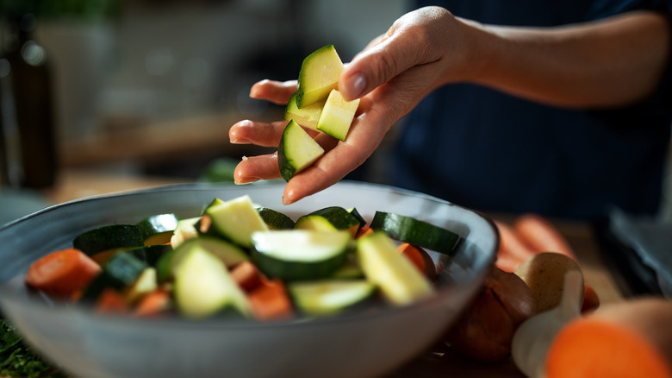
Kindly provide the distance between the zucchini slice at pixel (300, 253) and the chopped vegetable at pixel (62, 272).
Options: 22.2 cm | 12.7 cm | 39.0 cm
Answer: 12.7 cm
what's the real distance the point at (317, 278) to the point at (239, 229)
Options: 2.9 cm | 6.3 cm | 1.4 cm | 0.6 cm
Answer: 6.3 cm
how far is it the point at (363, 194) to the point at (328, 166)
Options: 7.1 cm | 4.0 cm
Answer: 7.1 cm
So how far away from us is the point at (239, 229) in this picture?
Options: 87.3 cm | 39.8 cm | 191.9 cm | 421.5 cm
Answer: 39.8 cm
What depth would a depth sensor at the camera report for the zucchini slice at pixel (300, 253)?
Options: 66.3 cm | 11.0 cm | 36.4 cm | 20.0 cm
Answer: 36.4 cm
